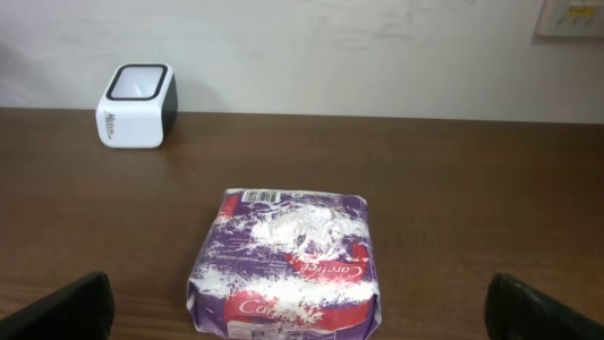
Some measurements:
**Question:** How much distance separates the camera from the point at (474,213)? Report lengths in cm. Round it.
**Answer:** 41 cm

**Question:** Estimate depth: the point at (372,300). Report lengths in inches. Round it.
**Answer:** 10 in

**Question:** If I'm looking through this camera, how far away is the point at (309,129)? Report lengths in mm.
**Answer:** 581 mm

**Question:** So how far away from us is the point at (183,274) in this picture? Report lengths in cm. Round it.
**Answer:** 32 cm

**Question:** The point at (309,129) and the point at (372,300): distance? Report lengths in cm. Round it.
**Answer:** 37 cm

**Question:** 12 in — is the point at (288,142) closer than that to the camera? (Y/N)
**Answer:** N

